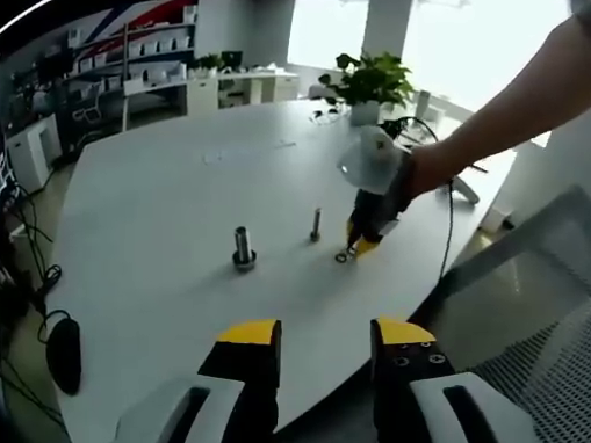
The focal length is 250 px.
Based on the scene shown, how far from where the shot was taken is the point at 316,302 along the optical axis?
315 mm

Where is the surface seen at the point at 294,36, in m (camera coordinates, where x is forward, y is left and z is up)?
(3.367, 0.112, 3.178)

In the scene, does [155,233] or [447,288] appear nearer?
[447,288]

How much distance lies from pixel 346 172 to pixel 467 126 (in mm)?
171

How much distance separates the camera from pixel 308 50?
10.789 feet

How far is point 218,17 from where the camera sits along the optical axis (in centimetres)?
360.3

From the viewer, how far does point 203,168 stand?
0.59 meters

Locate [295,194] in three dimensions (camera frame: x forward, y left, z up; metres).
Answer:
(0.516, 0.000, 0.057)

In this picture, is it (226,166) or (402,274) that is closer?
(402,274)

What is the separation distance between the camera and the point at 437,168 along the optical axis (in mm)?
268

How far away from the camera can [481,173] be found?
2.432ft

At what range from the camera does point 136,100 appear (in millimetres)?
3699

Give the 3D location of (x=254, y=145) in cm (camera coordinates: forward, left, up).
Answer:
(72.4, 12.8, 23.1)

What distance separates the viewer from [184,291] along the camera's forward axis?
310mm

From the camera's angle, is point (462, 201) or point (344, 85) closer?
point (462, 201)

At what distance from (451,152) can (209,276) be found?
0.37 metres

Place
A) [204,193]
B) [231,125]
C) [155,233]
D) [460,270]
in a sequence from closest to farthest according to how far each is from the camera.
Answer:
[460,270], [155,233], [204,193], [231,125]

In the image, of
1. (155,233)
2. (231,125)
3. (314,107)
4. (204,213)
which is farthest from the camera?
(314,107)

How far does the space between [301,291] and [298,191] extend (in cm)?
25.3

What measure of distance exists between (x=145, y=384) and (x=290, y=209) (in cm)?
38.7

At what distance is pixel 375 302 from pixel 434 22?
2896 mm

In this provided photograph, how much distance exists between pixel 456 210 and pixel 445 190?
8.3cm

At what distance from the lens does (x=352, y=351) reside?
0.26 m
